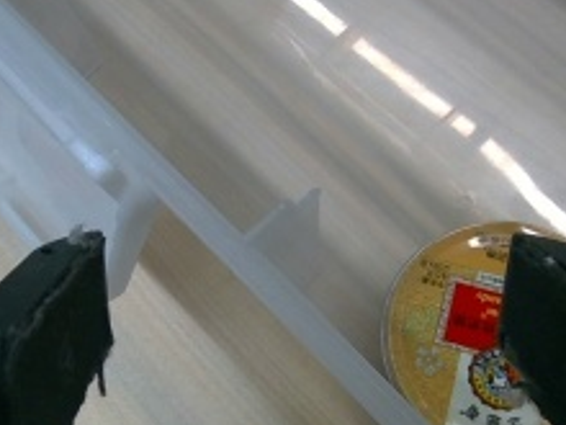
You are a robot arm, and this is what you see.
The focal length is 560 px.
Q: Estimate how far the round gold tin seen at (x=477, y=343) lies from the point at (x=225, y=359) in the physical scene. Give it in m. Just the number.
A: 0.083
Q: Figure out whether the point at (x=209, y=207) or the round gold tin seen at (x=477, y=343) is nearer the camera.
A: round gold tin seen at (x=477, y=343)
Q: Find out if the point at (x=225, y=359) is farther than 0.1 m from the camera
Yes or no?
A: Yes
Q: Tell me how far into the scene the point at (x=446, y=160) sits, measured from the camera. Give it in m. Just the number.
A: 0.206
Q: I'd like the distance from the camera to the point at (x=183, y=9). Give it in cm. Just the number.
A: 23.0
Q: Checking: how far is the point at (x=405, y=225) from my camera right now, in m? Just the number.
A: 0.201
